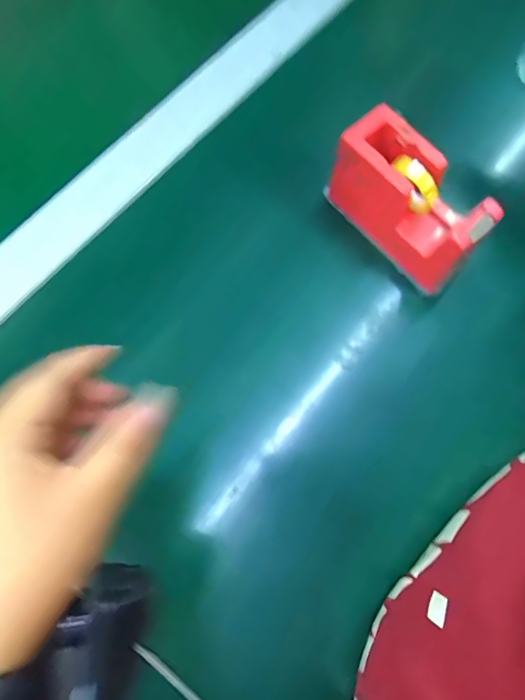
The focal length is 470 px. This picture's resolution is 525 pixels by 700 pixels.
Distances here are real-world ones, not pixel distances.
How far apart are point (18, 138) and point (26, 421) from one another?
3.477ft

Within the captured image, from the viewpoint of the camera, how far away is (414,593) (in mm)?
271

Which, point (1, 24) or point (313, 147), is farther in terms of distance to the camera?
point (1, 24)

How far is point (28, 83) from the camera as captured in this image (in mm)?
981

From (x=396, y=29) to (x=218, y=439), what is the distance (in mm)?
495

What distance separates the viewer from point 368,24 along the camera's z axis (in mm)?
534

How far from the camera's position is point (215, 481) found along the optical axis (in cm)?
57.5

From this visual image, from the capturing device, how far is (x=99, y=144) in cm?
102.3

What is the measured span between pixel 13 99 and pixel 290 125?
63.1 centimetres

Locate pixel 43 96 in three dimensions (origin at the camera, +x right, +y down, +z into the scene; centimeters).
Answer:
(-43.4, -50.4, 98.9)

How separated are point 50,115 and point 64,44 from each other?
0.14 m

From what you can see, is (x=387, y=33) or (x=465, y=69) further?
(x=387, y=33)

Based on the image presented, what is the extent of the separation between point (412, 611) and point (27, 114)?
1.14m

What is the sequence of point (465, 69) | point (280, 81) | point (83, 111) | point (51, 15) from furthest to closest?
point (83, 111) → point (51, 15) → point (280, 81) → point (465, 69)

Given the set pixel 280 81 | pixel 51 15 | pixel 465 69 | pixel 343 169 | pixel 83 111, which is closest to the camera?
pixel 343 169

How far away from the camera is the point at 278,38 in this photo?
0.66 metres

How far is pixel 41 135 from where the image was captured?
1.04m

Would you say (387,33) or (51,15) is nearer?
(387,33)

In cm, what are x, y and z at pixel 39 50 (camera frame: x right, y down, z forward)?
(-41.7, -56.4, 93.8)

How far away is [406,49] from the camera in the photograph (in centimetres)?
50.5

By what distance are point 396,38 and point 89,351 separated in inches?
19.26

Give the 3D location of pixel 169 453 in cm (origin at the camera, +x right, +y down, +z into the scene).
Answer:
(-11.0, 12.6, 57.4)

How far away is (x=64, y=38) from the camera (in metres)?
0.91
